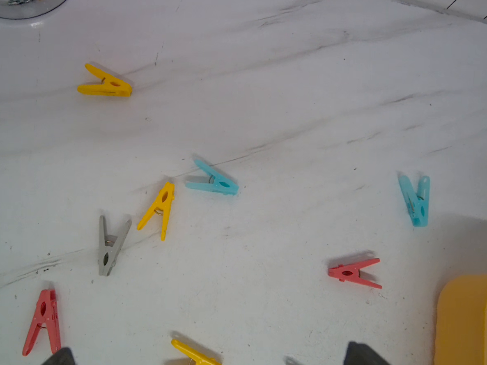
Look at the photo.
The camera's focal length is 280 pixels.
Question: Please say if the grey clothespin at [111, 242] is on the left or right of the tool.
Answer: left

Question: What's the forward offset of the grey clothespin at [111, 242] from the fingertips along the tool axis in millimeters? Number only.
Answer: 169

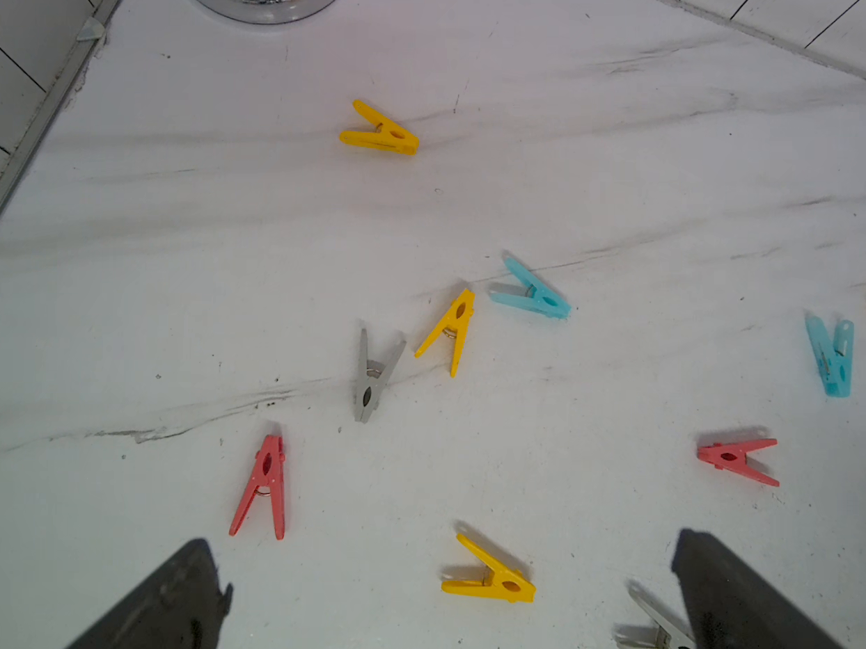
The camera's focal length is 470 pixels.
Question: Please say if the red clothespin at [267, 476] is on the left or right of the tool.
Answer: left

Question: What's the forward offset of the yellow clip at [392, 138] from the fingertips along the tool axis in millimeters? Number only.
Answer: 289

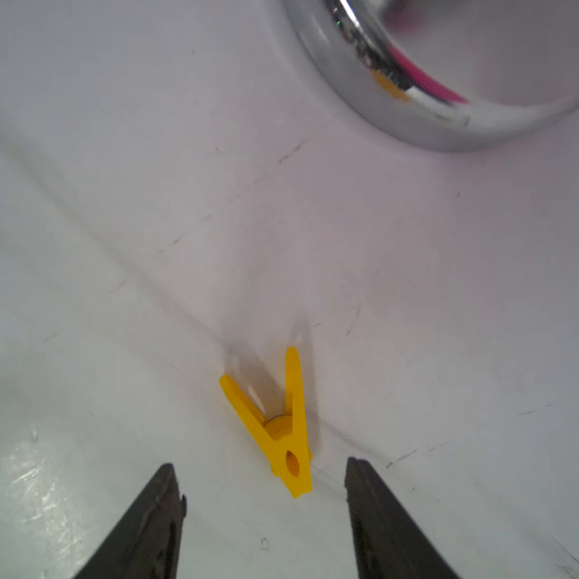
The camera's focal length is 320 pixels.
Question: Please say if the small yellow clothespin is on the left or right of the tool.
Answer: right

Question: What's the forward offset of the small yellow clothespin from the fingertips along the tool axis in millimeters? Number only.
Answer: 27

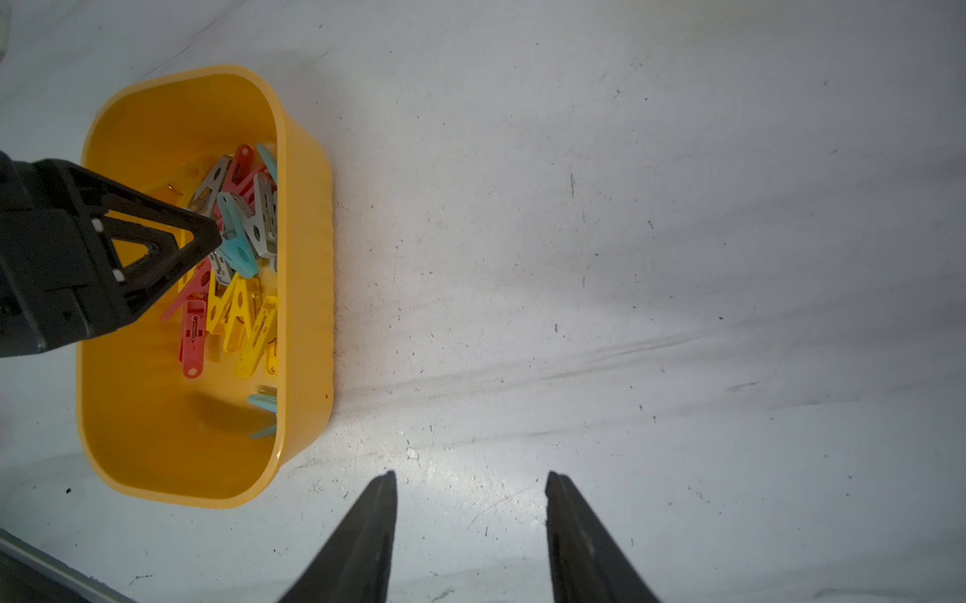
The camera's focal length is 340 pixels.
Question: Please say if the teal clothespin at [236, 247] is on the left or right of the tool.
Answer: left

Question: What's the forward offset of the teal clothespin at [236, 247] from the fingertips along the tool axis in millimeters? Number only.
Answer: 173

